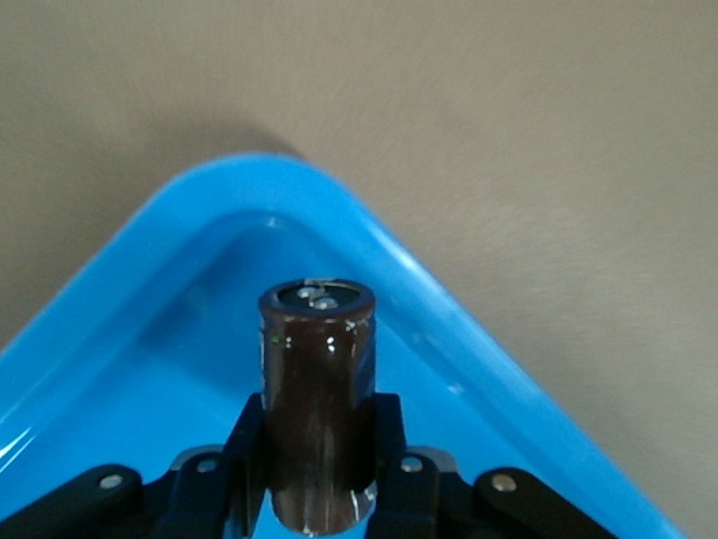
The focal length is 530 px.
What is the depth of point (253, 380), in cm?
17.9
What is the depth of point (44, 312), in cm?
13.8
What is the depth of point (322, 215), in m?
0.137
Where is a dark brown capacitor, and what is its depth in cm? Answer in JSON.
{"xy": [319, 322], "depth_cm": 11.6}
